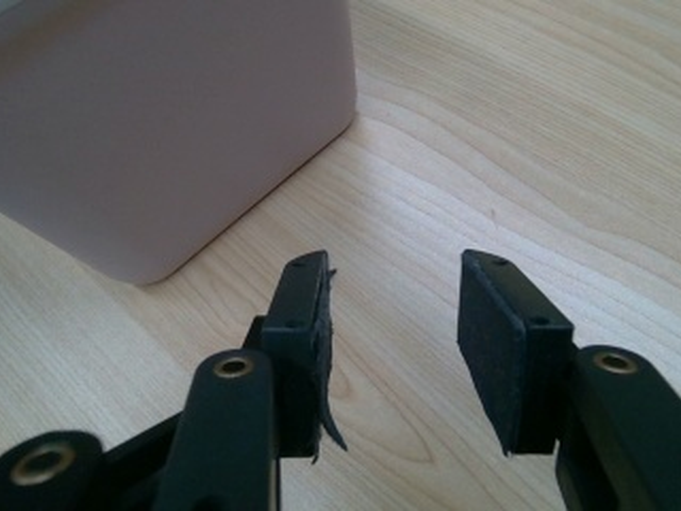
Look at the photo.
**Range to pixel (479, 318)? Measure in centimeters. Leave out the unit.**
8.9

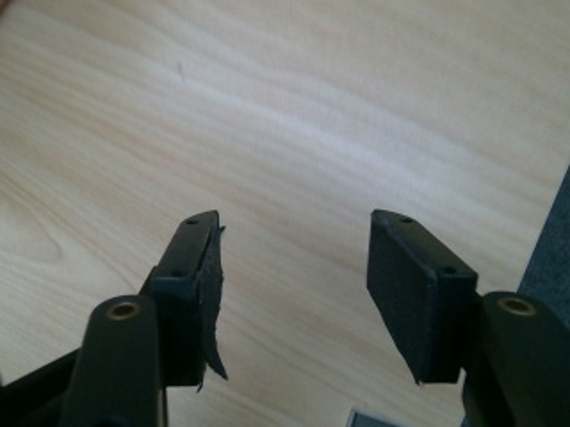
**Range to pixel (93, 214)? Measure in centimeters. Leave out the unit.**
16.6

